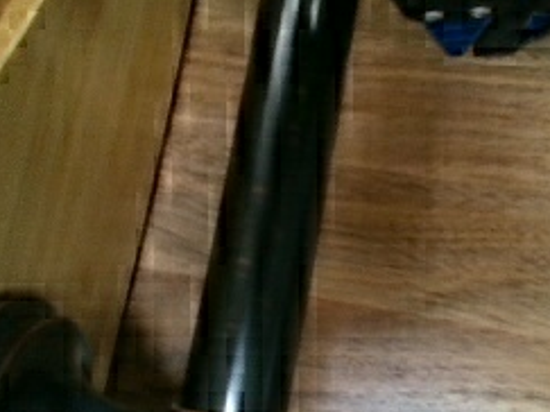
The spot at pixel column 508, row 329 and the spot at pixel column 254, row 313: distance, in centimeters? 9.1 centimeters
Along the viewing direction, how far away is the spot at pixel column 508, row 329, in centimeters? 19.1 centimeters
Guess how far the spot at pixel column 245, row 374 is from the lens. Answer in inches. 5.2 inches
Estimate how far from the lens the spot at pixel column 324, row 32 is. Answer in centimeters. 14.7 centimeters
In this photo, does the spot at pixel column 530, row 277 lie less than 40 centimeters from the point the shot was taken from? yep
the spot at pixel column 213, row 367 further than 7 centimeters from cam yep
